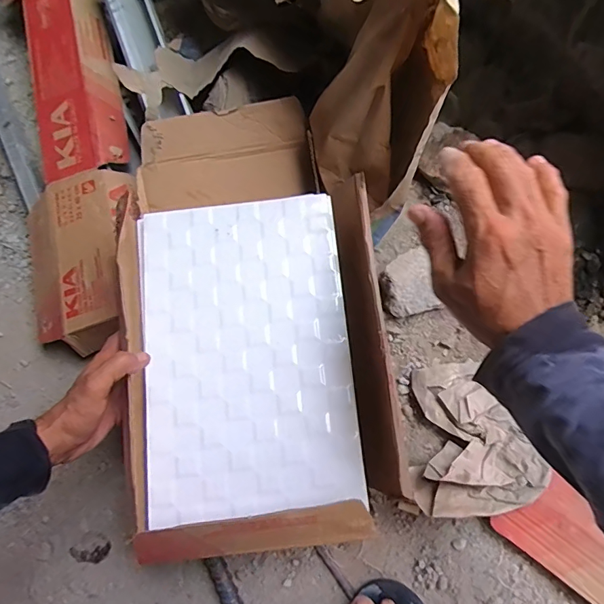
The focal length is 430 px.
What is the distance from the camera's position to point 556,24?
554mm

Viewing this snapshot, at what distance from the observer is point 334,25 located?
61.1cm

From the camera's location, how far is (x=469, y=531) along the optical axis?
20.27 inches

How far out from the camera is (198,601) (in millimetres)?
549

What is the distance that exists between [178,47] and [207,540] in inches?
32.18

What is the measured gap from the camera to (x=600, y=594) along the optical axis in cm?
46.5

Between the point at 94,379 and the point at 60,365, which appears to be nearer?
the point at 94,379

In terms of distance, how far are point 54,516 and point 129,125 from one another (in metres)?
0.65

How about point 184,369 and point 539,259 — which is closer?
point 539,259

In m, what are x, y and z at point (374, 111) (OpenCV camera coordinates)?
(0.088, -0.229, 0.524)

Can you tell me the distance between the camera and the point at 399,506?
0.54 m

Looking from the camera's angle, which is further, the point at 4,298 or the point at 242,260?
the point at 4,298

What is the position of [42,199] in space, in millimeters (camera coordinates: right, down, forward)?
(-444, -175, 744)

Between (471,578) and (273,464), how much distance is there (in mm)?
263

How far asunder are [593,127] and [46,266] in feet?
2.82

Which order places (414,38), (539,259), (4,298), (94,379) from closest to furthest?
1. (539,259)
2. (94,379)
3. (414,38)
4. (4,298)

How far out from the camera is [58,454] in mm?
433

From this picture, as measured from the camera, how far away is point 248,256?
0.57 m

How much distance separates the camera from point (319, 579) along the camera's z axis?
0.53m

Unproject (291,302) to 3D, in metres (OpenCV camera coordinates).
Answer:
(-0.013, 0.000, 0.551)

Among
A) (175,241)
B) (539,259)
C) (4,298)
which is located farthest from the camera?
(4,298)

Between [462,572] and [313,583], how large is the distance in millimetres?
177

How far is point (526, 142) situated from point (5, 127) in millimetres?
965
